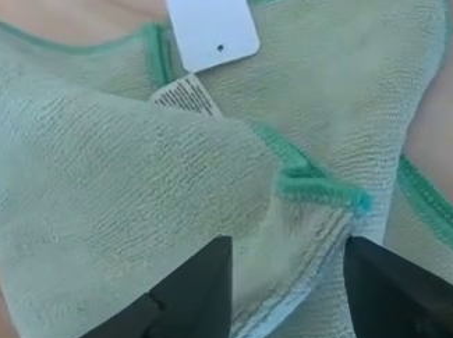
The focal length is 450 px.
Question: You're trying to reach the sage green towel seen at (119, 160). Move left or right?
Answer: left

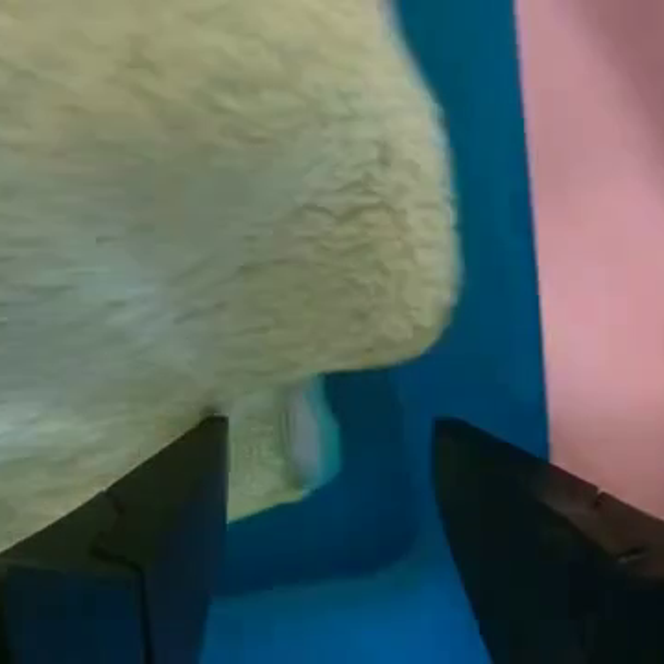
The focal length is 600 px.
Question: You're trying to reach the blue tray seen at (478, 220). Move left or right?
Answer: right

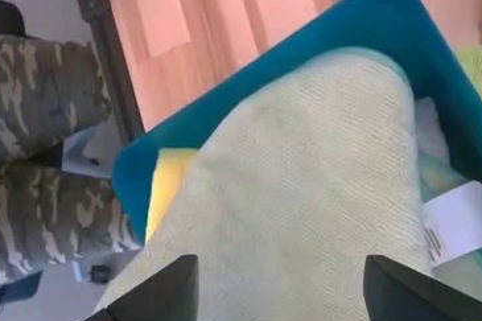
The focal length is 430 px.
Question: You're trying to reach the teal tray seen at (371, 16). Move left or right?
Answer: right

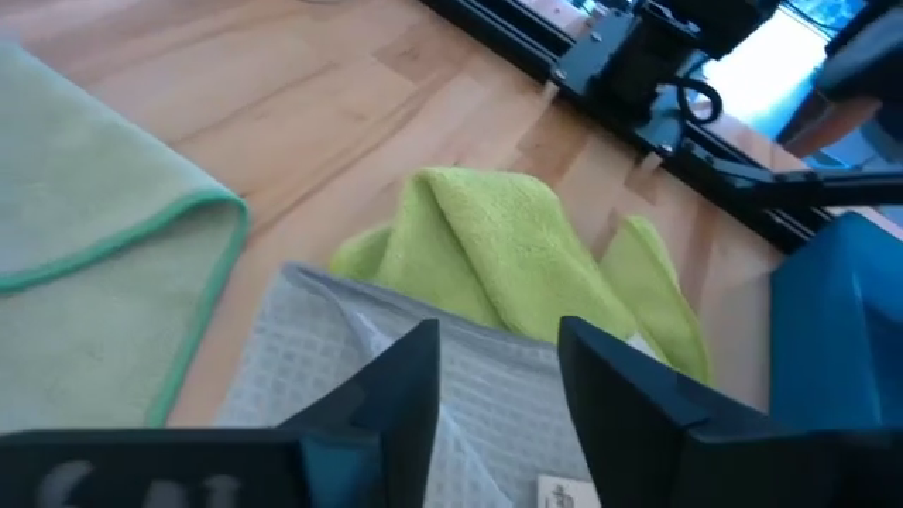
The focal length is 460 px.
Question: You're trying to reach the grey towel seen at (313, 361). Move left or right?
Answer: left

